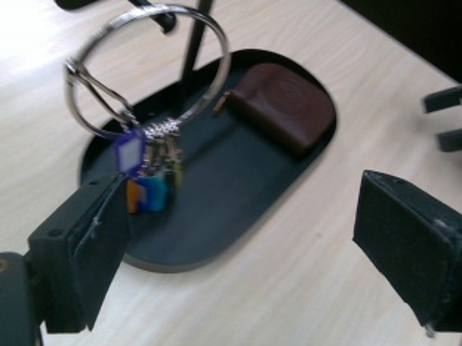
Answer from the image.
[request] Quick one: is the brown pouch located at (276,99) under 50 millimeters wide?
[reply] nope
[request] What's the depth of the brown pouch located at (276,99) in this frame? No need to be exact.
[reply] 14 inches
